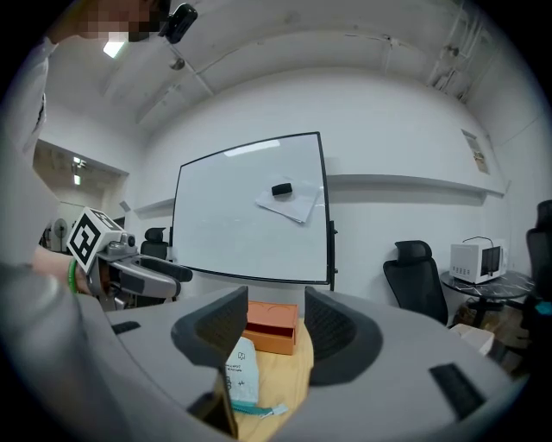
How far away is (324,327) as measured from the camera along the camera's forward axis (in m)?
0.076

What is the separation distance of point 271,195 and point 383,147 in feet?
2.942

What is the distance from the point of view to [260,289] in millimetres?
966

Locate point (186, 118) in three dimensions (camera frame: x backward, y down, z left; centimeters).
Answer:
(-130.6, -147.0, 124.5)

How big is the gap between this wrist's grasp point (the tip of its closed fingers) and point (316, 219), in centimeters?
58.7

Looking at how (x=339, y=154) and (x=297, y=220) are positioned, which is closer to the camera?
(x=297, y=220)

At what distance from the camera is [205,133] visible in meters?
1.125

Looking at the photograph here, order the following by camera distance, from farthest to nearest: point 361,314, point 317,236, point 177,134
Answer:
point 177,134 > point 317,236 > point 361,314

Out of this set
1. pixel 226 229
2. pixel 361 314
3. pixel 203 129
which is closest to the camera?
pixel 361 314

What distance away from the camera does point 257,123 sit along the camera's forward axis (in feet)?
3.183

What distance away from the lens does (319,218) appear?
0.644 meters

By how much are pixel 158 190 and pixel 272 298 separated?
1.760m

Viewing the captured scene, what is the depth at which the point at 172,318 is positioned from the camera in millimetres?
43

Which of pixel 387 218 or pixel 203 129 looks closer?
pixel 387 218

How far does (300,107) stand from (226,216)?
109.3cm

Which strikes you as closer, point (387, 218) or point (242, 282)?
point (387, 218)

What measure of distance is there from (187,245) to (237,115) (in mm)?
1286

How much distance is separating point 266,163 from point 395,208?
989mm

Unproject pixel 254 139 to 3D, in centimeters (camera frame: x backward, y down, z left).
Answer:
(-95.2, -69.5, 17.3)

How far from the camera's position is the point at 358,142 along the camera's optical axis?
75.1 centimetres

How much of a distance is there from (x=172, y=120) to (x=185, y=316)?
2740mm

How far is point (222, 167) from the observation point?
0.820 metres

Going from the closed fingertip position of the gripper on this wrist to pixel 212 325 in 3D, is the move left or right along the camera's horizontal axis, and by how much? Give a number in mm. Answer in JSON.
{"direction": "left", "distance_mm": 30}

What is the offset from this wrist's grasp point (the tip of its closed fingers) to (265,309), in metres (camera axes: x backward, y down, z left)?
(-0.329, 0.267, 0.033)

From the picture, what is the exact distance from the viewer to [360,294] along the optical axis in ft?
2.558

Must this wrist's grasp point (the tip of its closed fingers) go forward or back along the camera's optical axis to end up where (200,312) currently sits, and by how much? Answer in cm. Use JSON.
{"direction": "back", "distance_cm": 5.0}

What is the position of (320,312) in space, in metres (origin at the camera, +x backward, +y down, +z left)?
(-0.083, 0.066, -0.033)
